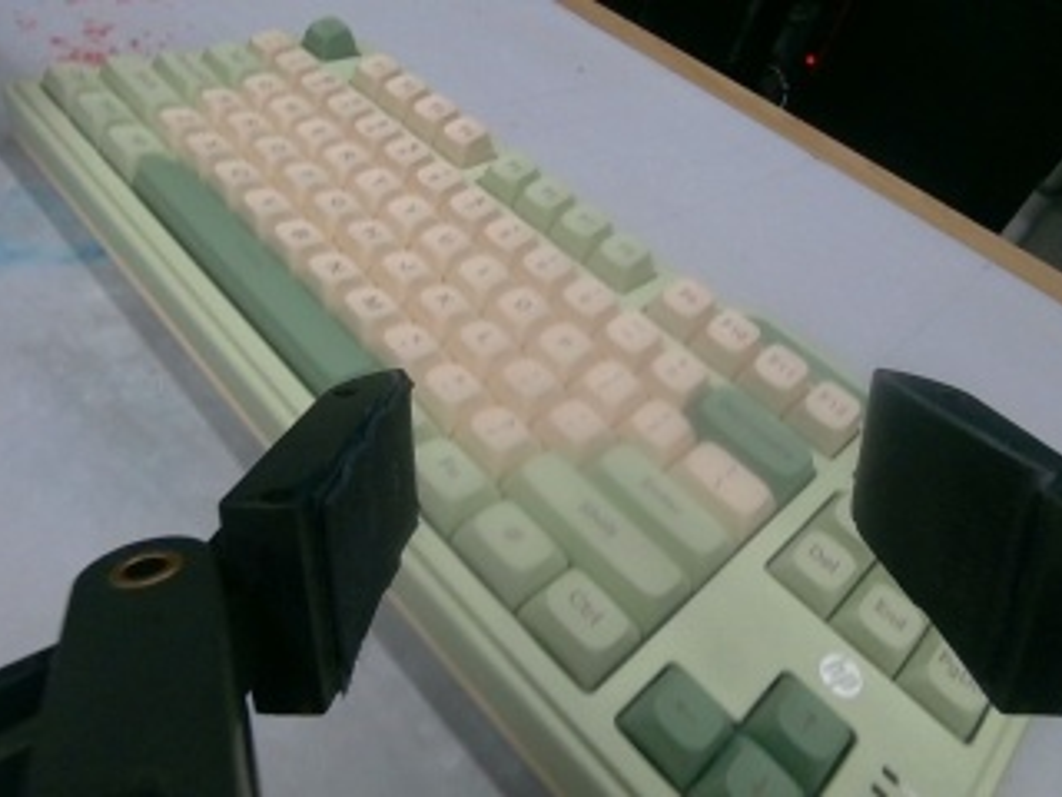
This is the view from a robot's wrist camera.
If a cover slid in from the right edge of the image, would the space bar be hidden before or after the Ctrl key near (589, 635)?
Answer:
After
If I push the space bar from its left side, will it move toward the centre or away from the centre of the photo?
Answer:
Toward the centre
